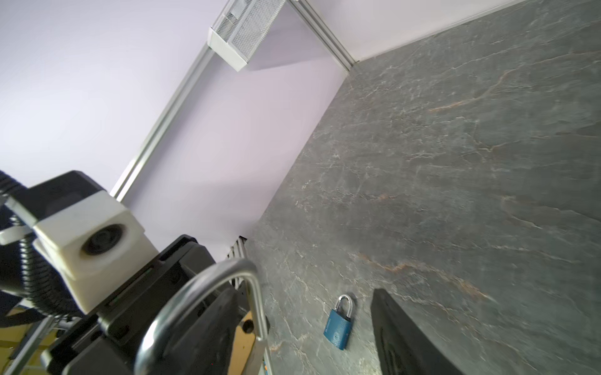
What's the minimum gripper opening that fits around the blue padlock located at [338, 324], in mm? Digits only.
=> 37
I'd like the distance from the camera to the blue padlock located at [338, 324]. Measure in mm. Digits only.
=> 301
